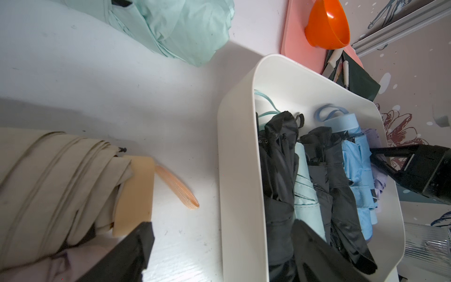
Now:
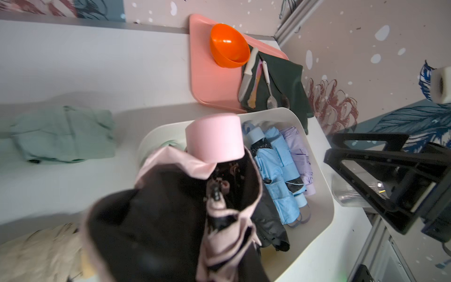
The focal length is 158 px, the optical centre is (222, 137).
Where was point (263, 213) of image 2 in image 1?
[350, 219]
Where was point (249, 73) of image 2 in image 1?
[333, 65]
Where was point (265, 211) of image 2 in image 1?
[352, 216]
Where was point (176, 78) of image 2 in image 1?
[269, 27]
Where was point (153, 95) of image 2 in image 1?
[246, 30]
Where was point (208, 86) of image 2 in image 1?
[295, 54]
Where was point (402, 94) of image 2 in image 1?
out of view
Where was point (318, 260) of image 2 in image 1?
out of view
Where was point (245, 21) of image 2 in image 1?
hidden
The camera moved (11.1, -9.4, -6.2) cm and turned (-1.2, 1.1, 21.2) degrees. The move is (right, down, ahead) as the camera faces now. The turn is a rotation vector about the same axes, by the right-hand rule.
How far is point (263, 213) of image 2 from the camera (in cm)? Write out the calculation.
Match in image 1: (350, 219)
Lens distortion: small, but non-square pixels can throw off triangulation
Depth by eye ≈ 27.1 cm
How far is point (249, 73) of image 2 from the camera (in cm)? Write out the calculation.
Match in image 1: (333, 65)
Lens distortion: small
With the camera's turn undone = (333, 65) rotated by (1.2, -1.1, -21.2) degrees = (296, 27)
Disparity in x = 296 - 249 = 47 px
Pixels from centre = 296 - 222 = 74 px
Depth = (focal length × move right - pixels from centre × move ahead) / disparity = (158 × 11.1 - 74 × (-6.2)) / 47 = (1753.8 - (-458.8)) / 47 = 2212.6 / 47 = 47.1 cm
